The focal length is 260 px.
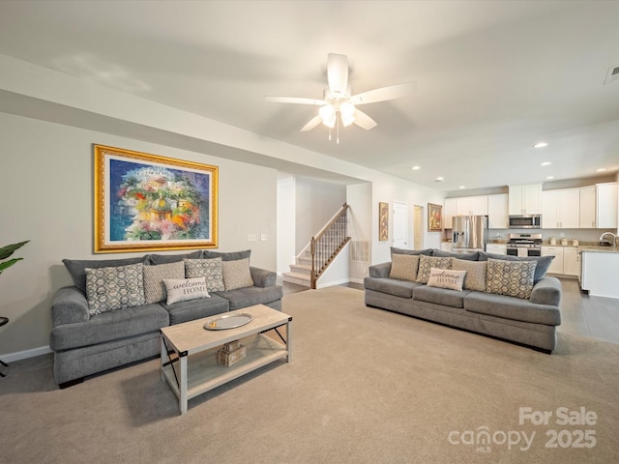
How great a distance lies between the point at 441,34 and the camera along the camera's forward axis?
1.89 metres

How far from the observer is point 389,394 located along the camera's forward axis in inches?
79.7

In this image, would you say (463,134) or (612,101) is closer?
(612,101)

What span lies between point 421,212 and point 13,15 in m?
8.93

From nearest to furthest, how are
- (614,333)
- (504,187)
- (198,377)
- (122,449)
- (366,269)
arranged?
(122,449), (198,377), (614,333), (366,269), (504,187)

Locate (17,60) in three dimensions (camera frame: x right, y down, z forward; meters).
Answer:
(-2.50, -1.47, 2.21)

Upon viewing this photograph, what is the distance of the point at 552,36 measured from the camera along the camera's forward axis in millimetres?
1899

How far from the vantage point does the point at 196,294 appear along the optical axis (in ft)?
10.00

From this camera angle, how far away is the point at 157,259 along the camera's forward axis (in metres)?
3.24

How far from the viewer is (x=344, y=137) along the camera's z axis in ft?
13.2

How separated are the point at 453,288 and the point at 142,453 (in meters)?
3.63

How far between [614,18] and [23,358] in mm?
5702

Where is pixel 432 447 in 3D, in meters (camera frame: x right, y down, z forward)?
(0.74, 1.29, 1.55)

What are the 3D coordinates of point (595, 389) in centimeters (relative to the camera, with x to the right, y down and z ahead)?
(229, 126, 207)

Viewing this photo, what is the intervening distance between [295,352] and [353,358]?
1.97 ft

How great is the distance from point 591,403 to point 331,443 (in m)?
1.97

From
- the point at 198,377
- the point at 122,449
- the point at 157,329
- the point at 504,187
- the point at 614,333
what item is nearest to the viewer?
the point at 122,449

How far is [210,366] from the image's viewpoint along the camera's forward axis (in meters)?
2.21

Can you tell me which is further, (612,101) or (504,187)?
(504,187)

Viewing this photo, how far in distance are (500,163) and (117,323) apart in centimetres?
691

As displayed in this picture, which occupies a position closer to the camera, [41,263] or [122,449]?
[122,449]

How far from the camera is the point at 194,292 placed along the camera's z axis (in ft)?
9.98

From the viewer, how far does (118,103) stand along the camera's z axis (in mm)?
2684
